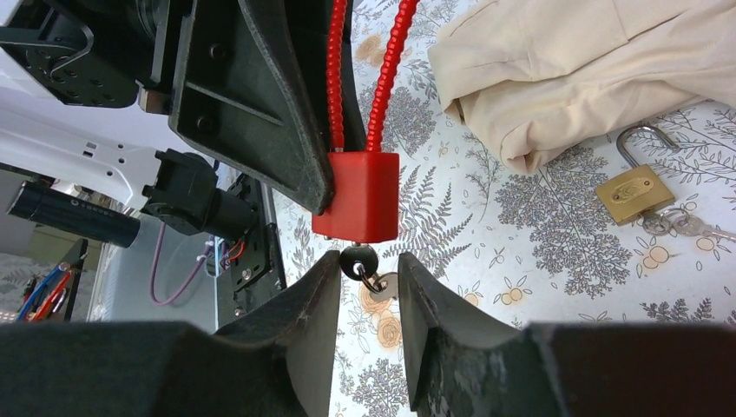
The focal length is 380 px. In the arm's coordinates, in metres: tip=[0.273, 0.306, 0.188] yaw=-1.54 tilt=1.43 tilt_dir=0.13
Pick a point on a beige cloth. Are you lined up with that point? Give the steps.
Beige cloth: at (558, 69)
Spot straight below the gripper: (369, 258)
Offset right in the picture: about 0.084 m
Offset up in the picture: about 0.184 m
Picture right, in the arm's axes = (cos(yaw), sin(yaw)) = (cos(-1.54), sin(-1.54)) = (0.031, -1.000)
Picture up, in the arm's axes = (-sin(yaw), cos(yaw)) = (1.000, 0.031)
Move = offset right * picture right + offset up * picture up = 0.084 * (0.031, -1.000) + 0.184 * (1.000, 0.031) = (0.187, -0.078) m
Target = tip + move = (0.273, 0.306) + (0.187, -0.078) = (0.460, 0.228) m
Distance to move = sqrt(0.187^2 + (-0.078)^2) = 0.203 m
Lined up (within 0.02 m)? 0.203 >= 0.02, so no
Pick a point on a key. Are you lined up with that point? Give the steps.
Key: at (691, 228)
Spot straight below the gripper: (369, 258)
Offset right in the picture: about 0.122 m
Offset up in the picture: about 0.050 m
Picture right, in the arm's axes = (cos(yaw), sin(yaw)) = (cos(-1.54), sin(-1.54)) = (0.031, -1.000)
Picture up, in the arm's axes = (-sin(yaw), cos(yaw)) = (1.000, 0.031)
Move = offset right * picture right + offset up * picture up = 0.122 * (0.031, -1.000) + 0.050 * (1.000, 0.031) = (0.054, -0.120) m
Target = tip + move = (0.273, 0.306) + (0.054, -0.120) = (0.327, 0.186) m
Distance to move = sqrt(0.054^2 + (-0.120)^2) = 0.132 m
Lined up (within 0.02 m)? 0.132 >= 0.02, so no
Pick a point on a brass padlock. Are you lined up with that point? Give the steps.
Brass padlock: at (634, 193)
Spot straight below the gripper: (369, 258)
Offset right in the picture: about 0.100 m
Offset up in the picture: about 0.079 m
Picture right, in the arm's axes = (cos(yaw), sin(yaw)) = (cos(-1.54), sin(-1.54)) = (0.031, -1.000)
Picture up, in the arm's axes = (-sin(yaw), cos(yaw)) = (1.000, 0.031)
Move = offset right * picture right + offset up * picture up = 0.100 * (0.031, -1.000) + 0.079 * (1.000, 0.031) = (0.082, -0.098) m
Target = tip + move = (0.273, 0.306) + (0.082, -0.098) = (0.355, 0.208) m
Distance to move = sqrt(0.082^2 + (-0.098)^2) = 0.128 m
Lined up (within 0.02 m)? 0.128 >= 0.02, so no
